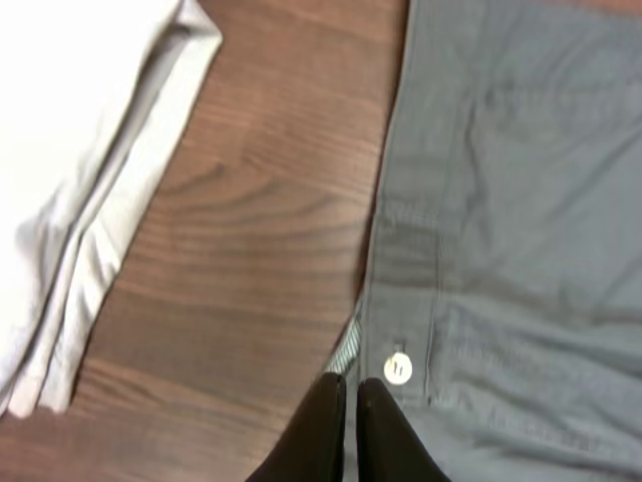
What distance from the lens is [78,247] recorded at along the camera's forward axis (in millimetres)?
225

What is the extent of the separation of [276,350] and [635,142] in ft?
0.774

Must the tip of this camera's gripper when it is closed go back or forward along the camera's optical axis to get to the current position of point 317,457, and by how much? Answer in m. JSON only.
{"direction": "back", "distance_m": 0.035}

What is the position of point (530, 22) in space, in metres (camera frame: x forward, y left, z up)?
(0.236, -0.119, 0.124)

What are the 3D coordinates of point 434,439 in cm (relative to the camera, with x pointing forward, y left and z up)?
(24.3, -6.5, -11.3)

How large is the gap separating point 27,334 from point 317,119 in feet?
0.578

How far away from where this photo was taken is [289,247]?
24.2cm

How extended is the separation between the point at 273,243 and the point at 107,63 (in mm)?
113

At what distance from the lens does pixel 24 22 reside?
0.195 meters

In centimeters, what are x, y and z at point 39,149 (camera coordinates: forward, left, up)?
(19.6, 12.1, 3.9)

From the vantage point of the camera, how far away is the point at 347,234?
0.790 ft

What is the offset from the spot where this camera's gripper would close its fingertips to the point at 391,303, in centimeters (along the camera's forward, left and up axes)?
(14.7, -3.3, -0.1)

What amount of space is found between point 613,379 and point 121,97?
0.299 meters

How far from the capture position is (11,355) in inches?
8.28

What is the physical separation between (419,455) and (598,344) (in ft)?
0.771

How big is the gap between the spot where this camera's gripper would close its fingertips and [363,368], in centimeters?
15.3

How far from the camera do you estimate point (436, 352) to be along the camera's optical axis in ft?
0.793

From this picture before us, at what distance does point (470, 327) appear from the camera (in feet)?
0.790

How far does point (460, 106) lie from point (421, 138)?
29mm

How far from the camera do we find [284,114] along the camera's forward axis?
24.0 cm

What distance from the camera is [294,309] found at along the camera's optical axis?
0.243m

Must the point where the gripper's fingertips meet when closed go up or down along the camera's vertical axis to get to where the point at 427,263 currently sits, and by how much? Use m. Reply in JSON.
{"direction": "up", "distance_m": 0.022}
